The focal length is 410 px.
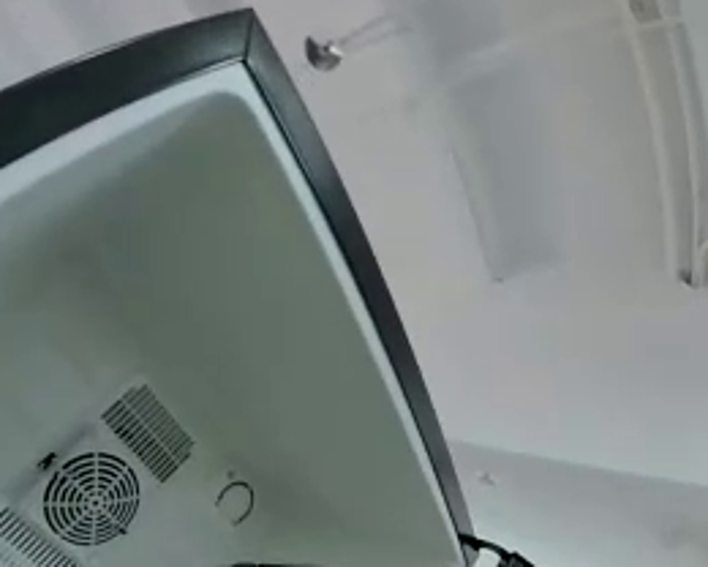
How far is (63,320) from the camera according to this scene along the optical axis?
0.26 meters

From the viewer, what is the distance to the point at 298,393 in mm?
258

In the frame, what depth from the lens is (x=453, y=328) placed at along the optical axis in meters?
2.75

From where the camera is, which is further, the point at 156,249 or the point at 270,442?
the point at 270,442

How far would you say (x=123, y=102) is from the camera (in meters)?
0.12

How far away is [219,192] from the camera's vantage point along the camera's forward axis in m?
0.19

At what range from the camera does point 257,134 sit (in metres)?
0.16

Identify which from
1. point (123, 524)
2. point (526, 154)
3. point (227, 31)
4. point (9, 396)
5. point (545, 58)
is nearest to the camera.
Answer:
point (227, 31)

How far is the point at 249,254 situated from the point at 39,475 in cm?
23.5

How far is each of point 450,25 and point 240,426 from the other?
2283mm

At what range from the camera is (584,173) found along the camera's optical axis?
2075mm

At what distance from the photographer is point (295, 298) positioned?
0.679 feet

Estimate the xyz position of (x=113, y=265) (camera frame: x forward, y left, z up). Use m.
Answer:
(0.283, 0.183, 0.019)

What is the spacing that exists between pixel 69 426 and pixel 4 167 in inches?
9.71

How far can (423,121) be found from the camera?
2387 mm

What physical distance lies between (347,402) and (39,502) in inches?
9.58

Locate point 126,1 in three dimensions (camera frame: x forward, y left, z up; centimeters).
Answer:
(240.0, 145.2, 206.6)

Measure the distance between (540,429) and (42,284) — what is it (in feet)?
7.76

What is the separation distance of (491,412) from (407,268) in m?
1.16

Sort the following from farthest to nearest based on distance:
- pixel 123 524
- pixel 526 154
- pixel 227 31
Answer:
pixel 526 154 > pixel 123 524 > pixel 227 31

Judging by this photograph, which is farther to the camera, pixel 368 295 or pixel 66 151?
pixel 368 295

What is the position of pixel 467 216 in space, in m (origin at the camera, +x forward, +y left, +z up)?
(2.579, -0.689, 0.410)
